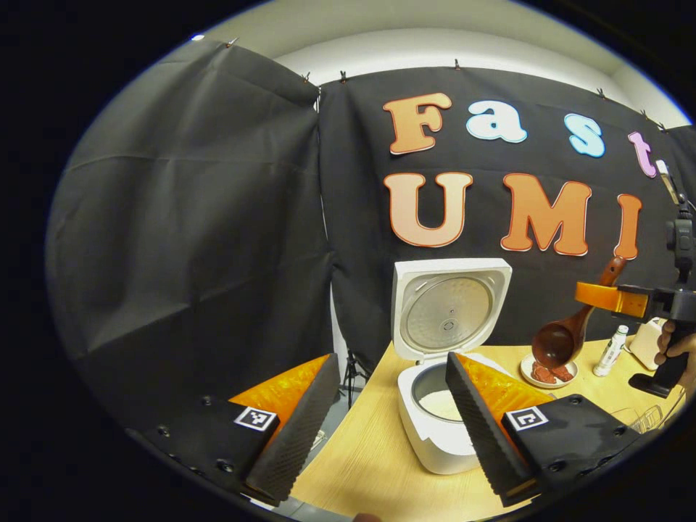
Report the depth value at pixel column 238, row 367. 57.9 centimeters
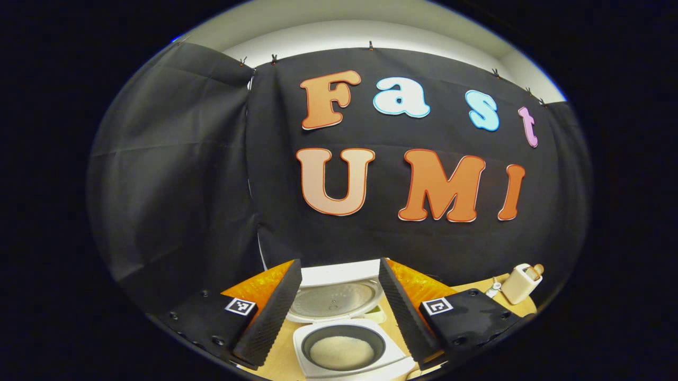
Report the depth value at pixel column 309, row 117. 67.2 centimeters
